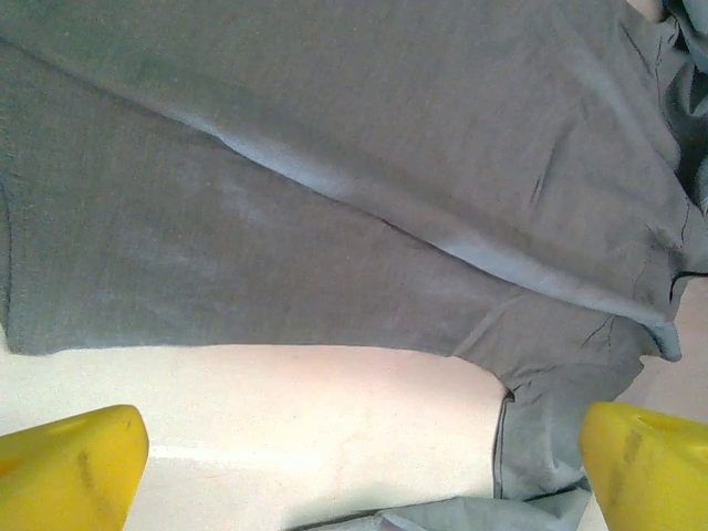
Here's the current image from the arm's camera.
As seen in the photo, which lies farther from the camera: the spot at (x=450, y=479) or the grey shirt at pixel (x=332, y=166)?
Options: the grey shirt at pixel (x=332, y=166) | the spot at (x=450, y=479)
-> the spot at (x=450, y=479)
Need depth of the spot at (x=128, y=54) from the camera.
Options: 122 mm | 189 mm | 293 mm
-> 189 mm
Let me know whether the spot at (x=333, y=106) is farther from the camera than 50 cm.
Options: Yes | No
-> No
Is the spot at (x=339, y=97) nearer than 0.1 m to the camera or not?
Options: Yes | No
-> No
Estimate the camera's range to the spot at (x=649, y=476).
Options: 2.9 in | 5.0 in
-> 2.9 in
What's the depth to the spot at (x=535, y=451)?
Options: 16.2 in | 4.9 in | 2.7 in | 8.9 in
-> 16.2 in
